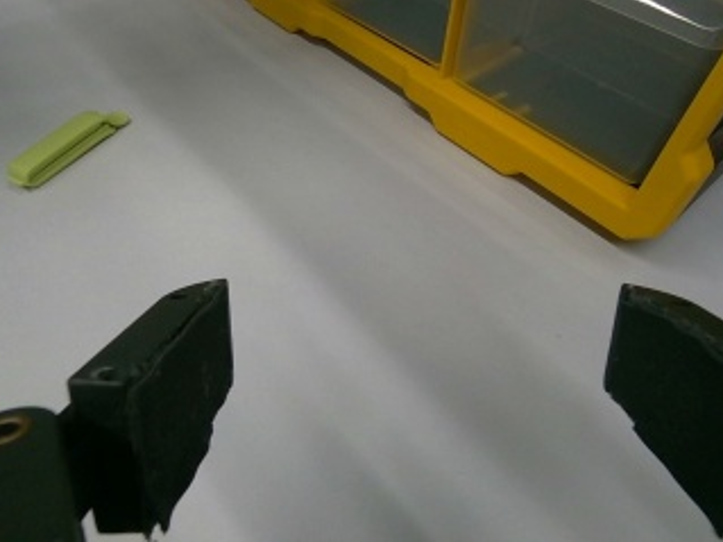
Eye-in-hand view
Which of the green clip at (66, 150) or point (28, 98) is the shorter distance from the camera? The green clip at (66, 150)
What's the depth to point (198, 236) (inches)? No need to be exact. Approximately 9in
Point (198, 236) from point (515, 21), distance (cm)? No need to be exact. Approximately 17cm
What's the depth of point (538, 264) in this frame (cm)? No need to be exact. Approximately 22cm
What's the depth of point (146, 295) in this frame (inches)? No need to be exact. Approximately 8in
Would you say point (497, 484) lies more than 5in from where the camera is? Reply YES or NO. YES
